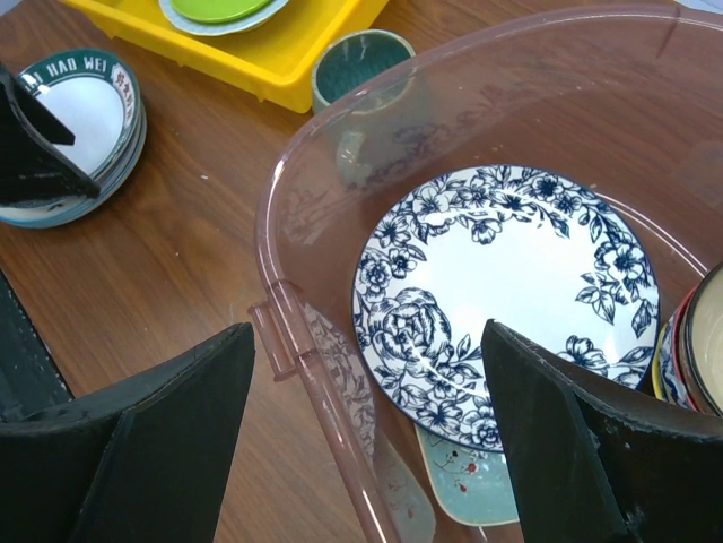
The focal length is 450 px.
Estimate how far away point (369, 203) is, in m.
0.348
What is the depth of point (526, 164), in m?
0.367
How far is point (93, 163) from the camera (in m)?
0.469
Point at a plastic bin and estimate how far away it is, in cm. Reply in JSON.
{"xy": [601, 96], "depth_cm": 30.6}
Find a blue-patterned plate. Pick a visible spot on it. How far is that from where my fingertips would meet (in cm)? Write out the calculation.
Where the fingertips would meet: at (366, 332), depth ~ 14.9 cm
Blue-patterned plate: at (515, 246), depth ~ 34.8 cm
Ahead = object depth - fingertip depth = 34.8 - 14.9 = 19.9 cm
Right of the fingertips ~ 11.5 cm
Down from the fingertips ~ -4.3 cm
Distance = sqrt(ahead**2 + right**2 + down**2) = sqrt(19.9**2 + 11.5**2 + (-4.3)**2) = 23.4 cm
